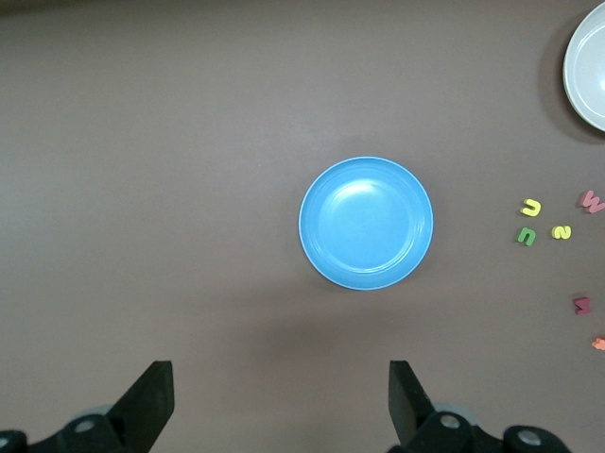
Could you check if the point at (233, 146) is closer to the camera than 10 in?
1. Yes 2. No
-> 2
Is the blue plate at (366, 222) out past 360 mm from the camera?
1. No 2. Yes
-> 2
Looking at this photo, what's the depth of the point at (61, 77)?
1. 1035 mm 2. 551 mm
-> 2
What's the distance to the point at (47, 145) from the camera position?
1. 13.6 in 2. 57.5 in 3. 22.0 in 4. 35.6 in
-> 3
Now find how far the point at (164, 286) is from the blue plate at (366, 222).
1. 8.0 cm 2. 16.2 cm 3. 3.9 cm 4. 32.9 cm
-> 4
